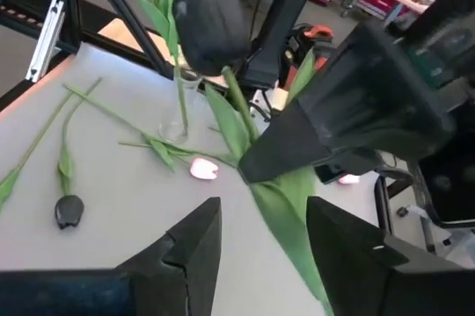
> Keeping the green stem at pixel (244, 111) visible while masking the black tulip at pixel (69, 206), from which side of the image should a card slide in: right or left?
left
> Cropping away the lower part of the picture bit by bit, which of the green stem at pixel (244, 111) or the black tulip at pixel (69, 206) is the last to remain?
the green stem
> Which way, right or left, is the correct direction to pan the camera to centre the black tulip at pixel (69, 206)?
left
